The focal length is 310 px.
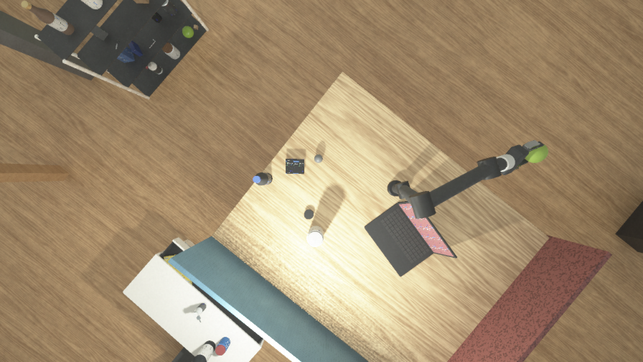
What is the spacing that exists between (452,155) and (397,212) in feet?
3.44

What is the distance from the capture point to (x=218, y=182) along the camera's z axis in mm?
2351

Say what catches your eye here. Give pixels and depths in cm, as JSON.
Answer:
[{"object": "box", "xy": [294, 166], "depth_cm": 152.5}, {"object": "laptop", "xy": [406, 238], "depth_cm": 154.1}, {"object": "bottle", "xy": [263, 179], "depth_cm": 138.0}, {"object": "jar", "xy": [315, 236], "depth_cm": 141.4}]

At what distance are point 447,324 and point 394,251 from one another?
17.94 inches

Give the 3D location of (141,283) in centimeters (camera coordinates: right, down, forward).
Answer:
(-110.9, 63.1, 192.0)

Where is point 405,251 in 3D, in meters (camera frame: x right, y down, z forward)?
(0.418, 0.350, 1.541)

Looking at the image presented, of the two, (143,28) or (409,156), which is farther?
(143,28)

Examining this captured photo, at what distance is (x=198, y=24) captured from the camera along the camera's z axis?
2.33 m

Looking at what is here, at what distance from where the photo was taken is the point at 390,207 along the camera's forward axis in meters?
1.54

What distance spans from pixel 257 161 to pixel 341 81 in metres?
1.05

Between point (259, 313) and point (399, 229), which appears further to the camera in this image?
point (399, 229)

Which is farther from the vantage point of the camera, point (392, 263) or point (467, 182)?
point (392, 263)

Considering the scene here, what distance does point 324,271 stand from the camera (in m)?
1.56

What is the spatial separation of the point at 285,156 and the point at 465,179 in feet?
2.83

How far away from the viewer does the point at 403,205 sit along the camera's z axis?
148.8 centimetres

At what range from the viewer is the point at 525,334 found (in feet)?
4.24

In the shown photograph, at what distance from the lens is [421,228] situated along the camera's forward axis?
58.15 inches

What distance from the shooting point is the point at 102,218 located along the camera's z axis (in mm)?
2366
